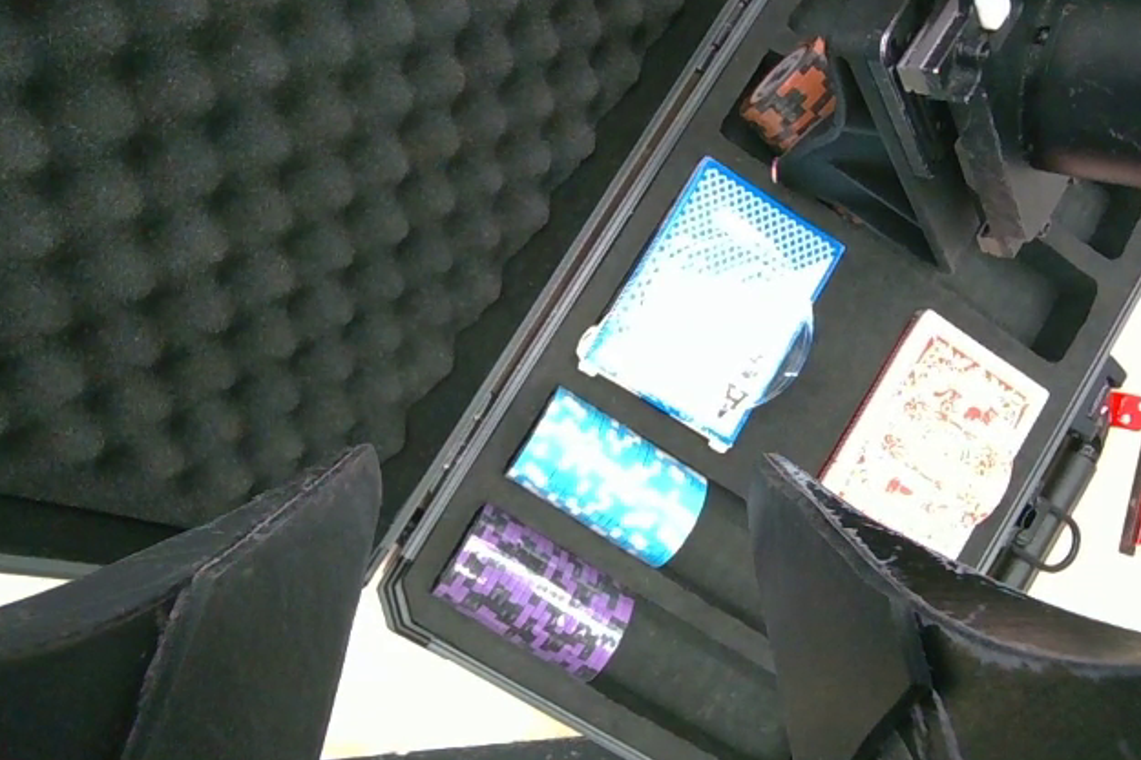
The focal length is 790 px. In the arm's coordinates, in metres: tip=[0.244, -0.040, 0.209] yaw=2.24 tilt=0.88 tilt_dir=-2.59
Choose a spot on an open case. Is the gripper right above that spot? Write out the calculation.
Open case: at (860, 340)
Where the gripper would land: (525, 413)
Offset right in the image ≈ 0.131 m
Offset up in the image ≈ 0.029 m
Image right, in the arm's axes = (cos(yaw), sin(yaw)) = (cos(2.24), sin(2.24)) = (-0.620, 0.784)
Image up, in the arm's axes = (-sin(yaw), cos(yaw)) = (-0.784, -0.620)
Move = offset right × image right + offset up × image up = 0.131 × (-0.620, 0.784) + 0.029 × (-0.784, -0.620) = (-0.104, 0.085) m
New position = tip + move = (0.244, -0.040) + (-0.104, 0.085) = (0.140, 0.045) m
Length of the move = √((-0.104)² + 0.085²) = 0.134 m
Lined up (within 0.02 m)? 0.134 ≥ 0.02, so no
